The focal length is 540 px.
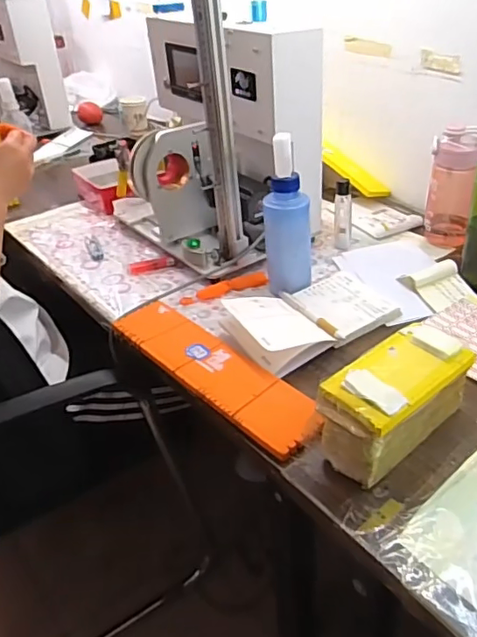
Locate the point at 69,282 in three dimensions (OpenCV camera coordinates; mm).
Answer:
(-269, -58, 906)

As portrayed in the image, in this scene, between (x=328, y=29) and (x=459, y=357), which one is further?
(x=328, y=29)

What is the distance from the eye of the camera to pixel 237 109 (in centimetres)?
83.1

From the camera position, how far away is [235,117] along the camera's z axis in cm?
84.0

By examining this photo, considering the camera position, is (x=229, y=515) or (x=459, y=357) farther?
(x=229, y=515)

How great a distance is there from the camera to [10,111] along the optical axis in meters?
1.412

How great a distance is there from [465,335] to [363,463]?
0.943 feet

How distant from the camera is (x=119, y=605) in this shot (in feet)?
3.653

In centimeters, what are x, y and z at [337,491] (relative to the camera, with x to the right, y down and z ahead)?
(9.5, 16.6, 50.4)

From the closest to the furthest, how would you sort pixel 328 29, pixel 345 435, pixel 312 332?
pixel 345 435 < pixel 312 332 < pixel 328 29

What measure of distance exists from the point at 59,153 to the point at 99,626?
1.086 meters

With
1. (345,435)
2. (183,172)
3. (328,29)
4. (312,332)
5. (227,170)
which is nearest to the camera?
(345,435)

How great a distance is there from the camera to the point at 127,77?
65.87 inches

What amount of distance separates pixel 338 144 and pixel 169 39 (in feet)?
1.286

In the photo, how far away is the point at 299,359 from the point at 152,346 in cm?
19.5

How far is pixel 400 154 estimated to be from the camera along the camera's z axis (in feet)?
3.271

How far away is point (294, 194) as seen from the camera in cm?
73.4

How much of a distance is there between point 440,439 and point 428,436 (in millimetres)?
13

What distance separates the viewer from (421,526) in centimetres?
46.4

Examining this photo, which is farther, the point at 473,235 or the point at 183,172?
the point at 183,172

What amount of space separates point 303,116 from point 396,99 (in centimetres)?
26.2

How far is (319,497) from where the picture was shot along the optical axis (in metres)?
0.501

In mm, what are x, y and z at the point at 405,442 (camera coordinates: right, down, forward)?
(166, 124, 516)
